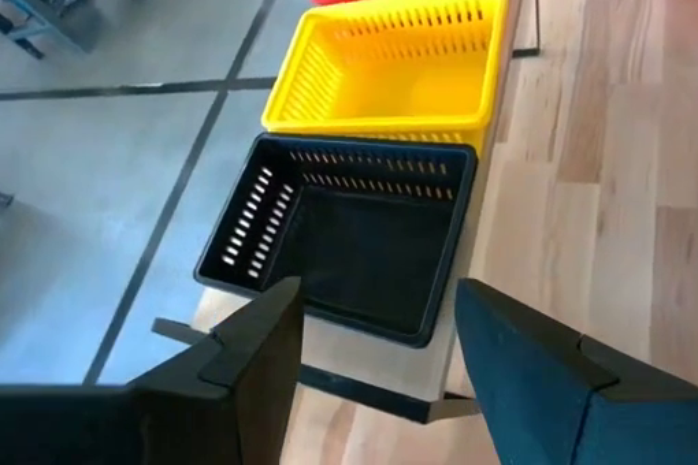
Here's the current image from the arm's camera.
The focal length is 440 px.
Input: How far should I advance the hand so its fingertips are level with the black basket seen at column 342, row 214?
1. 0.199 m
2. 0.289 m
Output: 1.
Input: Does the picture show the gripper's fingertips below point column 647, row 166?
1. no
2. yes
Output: 2.
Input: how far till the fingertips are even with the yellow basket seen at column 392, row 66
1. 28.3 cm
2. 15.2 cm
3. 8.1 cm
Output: 1.
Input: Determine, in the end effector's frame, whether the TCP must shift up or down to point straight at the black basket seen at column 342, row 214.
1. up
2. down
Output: 2.
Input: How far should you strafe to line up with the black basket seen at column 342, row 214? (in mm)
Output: Left by 15 mm
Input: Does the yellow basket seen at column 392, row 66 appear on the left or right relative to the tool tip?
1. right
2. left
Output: 1.
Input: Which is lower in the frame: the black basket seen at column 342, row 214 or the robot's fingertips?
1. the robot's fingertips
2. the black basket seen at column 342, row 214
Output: 1.
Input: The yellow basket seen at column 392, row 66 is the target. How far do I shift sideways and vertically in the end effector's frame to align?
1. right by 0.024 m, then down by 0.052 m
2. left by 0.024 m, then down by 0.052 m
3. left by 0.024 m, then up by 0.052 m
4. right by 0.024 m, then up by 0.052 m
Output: 4.
